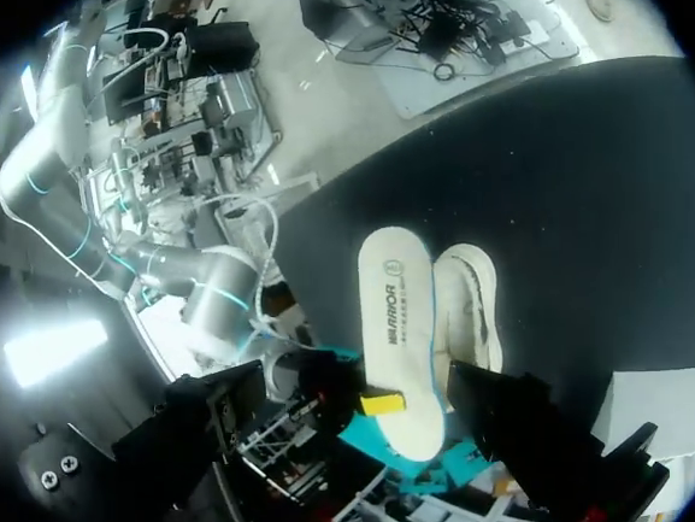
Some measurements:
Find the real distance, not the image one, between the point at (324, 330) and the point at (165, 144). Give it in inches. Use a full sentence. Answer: The 3D distance between the point at (324, 330) and the point at (165, 144) comes to 77.0 inches.
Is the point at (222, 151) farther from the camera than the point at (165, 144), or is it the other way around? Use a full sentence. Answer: Out of the point at (222, 151) and the point at (165, 144), the one further from the camera is the point at (222, 151).
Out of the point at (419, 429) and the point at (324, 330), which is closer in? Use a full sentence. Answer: The point at (419, 429) and the point at (324, 330) differ in depth, and the closer of them is the point at (419, 429).
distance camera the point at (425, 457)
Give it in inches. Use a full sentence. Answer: Looking through the camera, the point at (425, 457) is about 7.8 inches away.
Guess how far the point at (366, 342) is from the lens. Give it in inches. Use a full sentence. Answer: The point at (366, 342) lies at roughly 8.5 inches from the camera.
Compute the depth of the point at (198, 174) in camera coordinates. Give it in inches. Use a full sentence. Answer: In camera coordinates, the point at (198, 174) has a depth of 105.2 inches.
